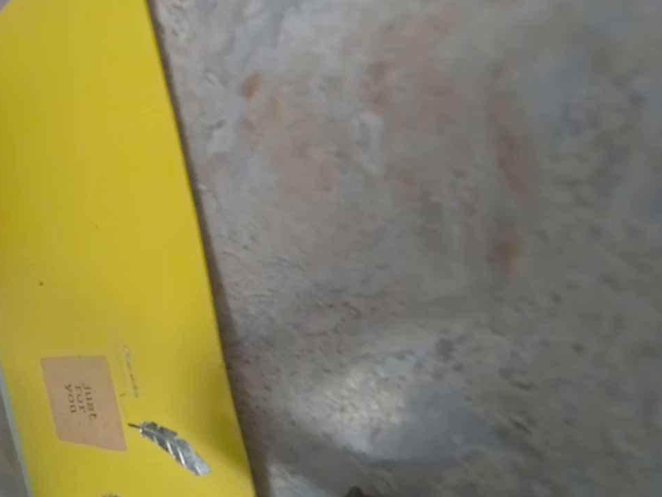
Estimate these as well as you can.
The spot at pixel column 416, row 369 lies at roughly 0.091 m from the camera.
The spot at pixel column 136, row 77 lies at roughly 0.106 m from the camera.
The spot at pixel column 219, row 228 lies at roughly 0.104 m from the camera.
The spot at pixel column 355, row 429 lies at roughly 0.098 m from the camera.
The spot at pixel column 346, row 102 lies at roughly 0.088 m from the camera.
